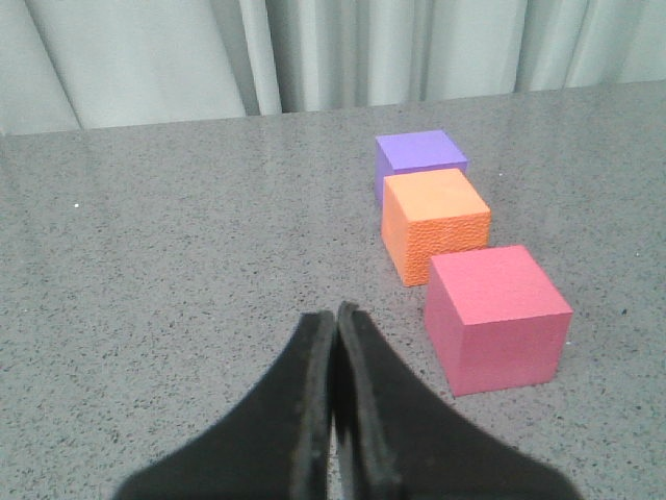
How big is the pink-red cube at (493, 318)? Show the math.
True size: about 9.0 cm
Edges: (427, 328), (570, 307)
Apparent size = sqrt((570 - 427)^2 + (328 - 307)^2) = 145 px
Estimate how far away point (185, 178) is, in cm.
51.8
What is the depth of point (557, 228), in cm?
42.7
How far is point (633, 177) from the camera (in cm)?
48.9
